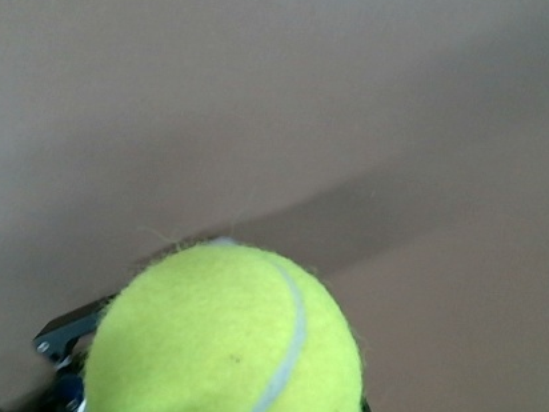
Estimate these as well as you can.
Estimate the distance between the camera and the ball seen at (227, 384).
Approximately 10.1cm.
Estimate the distance between the camera and pixel (143, 75).
Approximately 38.5cm.
Estimate the distance between the camera and pixel (100, 267).
Approximately 43.0cm.
Estimate the distance between the camera and pixel (185, 362).
Approximately 10.4cm.
